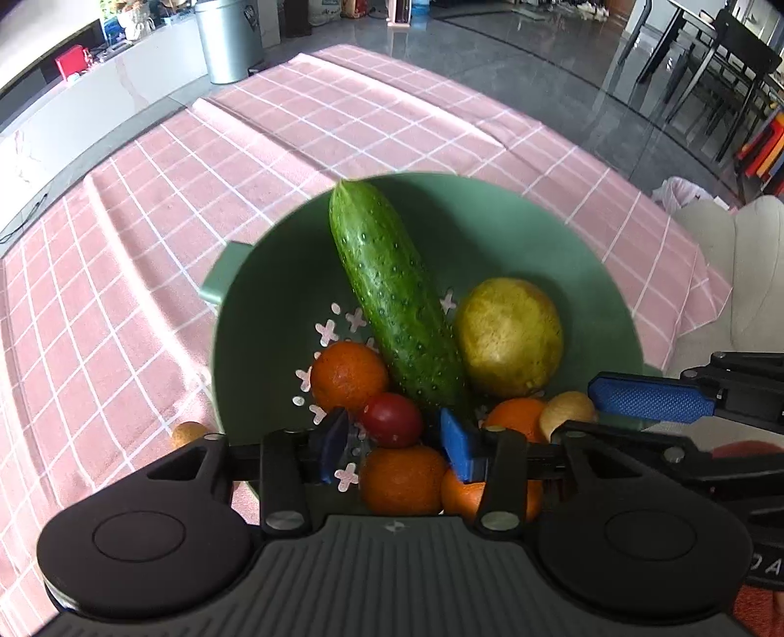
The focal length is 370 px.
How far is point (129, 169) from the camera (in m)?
0.30
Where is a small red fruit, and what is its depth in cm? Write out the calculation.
Location: (392, 418)
Edges: (370, 399), (415, 444)
Size in pixels = sqrt((415 - 370)^2 + (444 - 399)^2) = 64 px
Real size: about 2.9 cm
Distance from the camera = focal length * real size / size in pixels = 370 * 2.9 / 64 = 16.8 cm
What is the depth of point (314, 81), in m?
0.38
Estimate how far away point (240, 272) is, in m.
0.15
